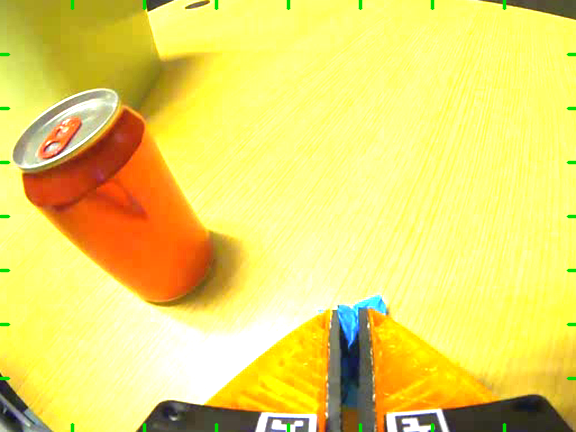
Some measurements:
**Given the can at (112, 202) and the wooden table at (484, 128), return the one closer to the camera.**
the can

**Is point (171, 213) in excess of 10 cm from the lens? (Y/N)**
Y

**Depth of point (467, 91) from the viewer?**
26.5 cm

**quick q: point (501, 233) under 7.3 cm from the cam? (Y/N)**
N

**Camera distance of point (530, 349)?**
13.2 cm

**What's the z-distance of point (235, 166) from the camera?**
24.7 cm

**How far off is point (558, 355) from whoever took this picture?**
12.6 cm

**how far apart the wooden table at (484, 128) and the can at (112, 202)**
24.1 cm

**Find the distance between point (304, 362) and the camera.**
11.0 cm

